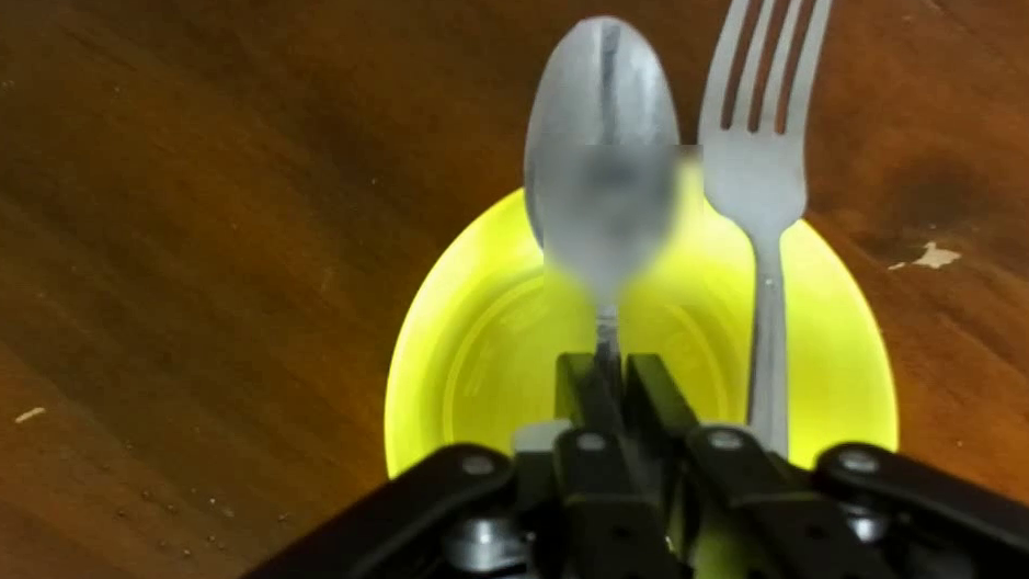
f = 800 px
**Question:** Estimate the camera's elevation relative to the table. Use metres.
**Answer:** 0.218 meters

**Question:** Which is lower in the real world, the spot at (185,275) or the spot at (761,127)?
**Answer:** the spot at (185,275)

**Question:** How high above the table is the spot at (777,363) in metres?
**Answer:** 0.049 meters

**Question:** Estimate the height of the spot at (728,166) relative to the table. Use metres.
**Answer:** 0.047 meters

